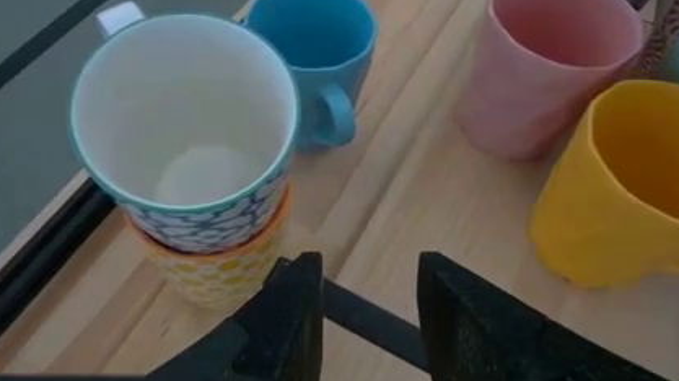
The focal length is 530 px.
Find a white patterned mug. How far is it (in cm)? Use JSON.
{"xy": [184, 135], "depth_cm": 25.0}
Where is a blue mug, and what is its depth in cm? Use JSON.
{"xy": [315, 46], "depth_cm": 38.7}
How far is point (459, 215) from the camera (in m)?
0.34
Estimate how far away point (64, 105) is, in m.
1.47
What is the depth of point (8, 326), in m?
0.33
